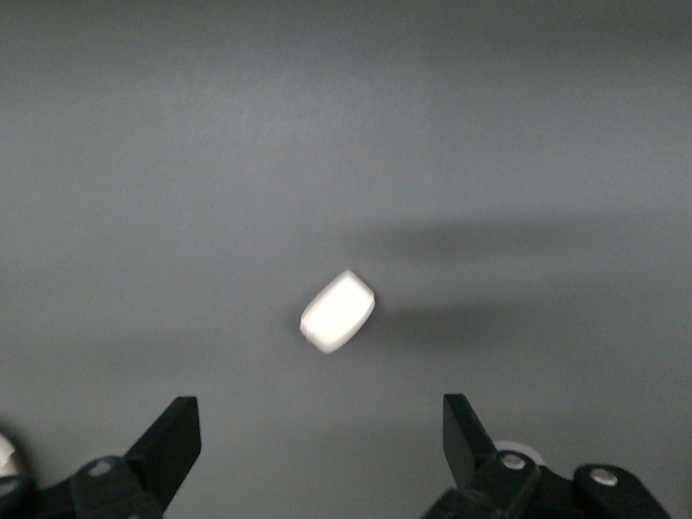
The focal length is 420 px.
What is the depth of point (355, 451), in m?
0.399
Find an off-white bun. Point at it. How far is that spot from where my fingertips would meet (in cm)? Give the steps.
Where the fingertips would meet: at (323, 422), depth ≈ 16.4 cm
Off-white bun: at (338, 310), depth ≈ 34.9 cm
Ahead = object depth - fingertip depth = 34.9 - 16.4 = 18.5 cm
Right of the fingertips ≈ 0.2 cm
Down from the fingertips ≈ -2.3 cm
Total distance = √(ahead² + right² + down²) = √(18.5² + 0.2² + (-2.3)²) = 18.6 cm
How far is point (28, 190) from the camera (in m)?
0.350
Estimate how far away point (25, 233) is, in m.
0.358
